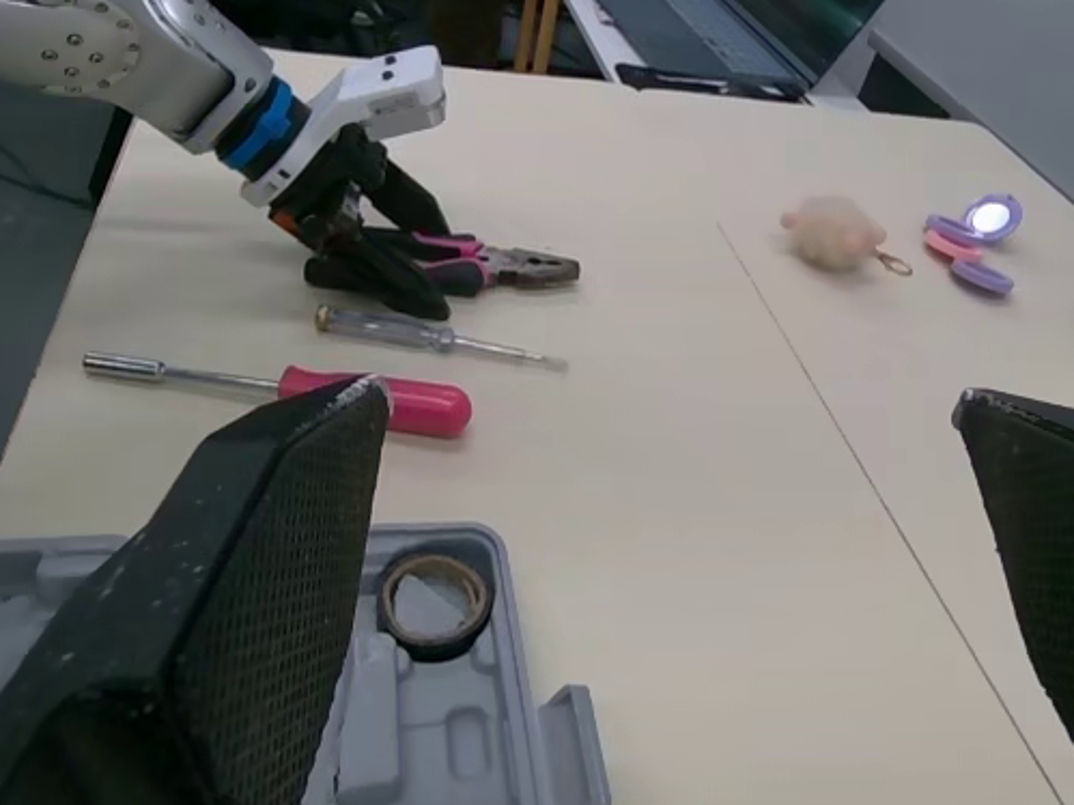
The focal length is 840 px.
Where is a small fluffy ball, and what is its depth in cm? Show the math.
Position in the image: (842, 229)
Endpoints: (845, 199), (845, 272)
Size in the image = 272 - 199 = 73 px
Physical size ~ 4.8 cm
Distance from the camera = focal length * physical size / size in the image = 840 * 4.8 / 73 = 55.2 cm
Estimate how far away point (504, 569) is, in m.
0.32
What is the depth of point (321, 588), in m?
0.08
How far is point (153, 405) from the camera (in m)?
0.37
